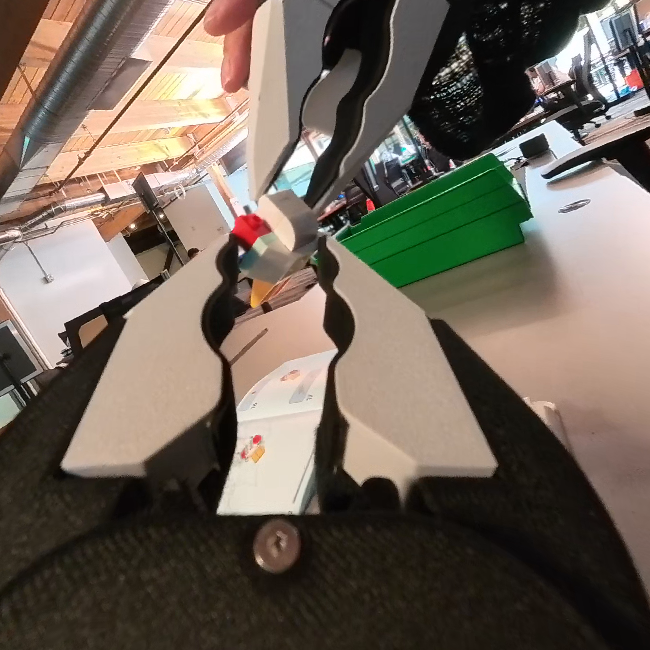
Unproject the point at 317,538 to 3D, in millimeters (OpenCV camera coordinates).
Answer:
(-2, 27, 55)

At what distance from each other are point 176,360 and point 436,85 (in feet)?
0.665

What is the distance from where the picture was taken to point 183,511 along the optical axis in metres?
0.059

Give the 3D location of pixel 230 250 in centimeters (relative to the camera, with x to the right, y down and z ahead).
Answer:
(-3.1, -2.4, 11.9)

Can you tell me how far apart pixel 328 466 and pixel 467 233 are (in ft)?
1.241

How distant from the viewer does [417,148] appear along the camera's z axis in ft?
15.747

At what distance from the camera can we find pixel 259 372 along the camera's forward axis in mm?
562

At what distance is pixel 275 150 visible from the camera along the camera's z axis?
5.13 inches

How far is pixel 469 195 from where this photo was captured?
1.620 feet

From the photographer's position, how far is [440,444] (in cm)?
7.2

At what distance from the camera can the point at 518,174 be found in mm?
933

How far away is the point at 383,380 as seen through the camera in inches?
3.24

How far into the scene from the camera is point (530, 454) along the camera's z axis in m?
0.073

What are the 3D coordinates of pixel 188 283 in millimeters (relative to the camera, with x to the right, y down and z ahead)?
(-38, -12, 102)
